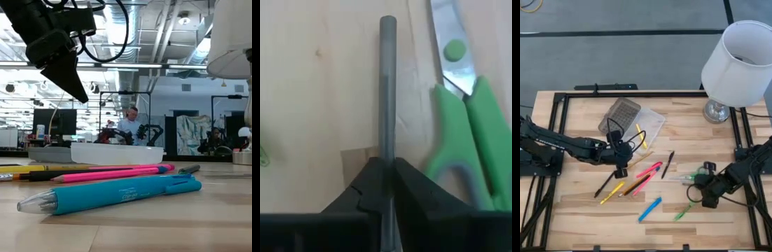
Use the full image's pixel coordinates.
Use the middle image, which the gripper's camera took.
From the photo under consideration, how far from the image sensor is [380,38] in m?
0.12

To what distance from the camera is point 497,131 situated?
11.7 centimetres

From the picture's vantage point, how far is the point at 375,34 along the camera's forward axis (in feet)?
0.39

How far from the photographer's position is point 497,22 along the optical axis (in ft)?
0.41

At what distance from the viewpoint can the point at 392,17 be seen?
11.8cm

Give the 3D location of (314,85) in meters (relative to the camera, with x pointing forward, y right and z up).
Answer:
(0.113, -0.037, 0.021)

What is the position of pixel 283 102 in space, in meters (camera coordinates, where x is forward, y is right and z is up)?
(0.111, -0.052, 0.012)

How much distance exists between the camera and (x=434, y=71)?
0.12 metres

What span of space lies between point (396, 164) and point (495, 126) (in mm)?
55

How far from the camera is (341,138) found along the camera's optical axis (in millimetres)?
114

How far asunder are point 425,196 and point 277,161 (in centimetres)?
7.7

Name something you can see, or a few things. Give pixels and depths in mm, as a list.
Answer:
- thin grey stick (387, 91): 114 mm
- green-handled scissors (482, 133): 117 mm

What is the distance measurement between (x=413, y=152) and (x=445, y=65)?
0.156 ft

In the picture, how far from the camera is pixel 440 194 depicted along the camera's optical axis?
0.07 m

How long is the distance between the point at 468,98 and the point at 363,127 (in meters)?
0.06
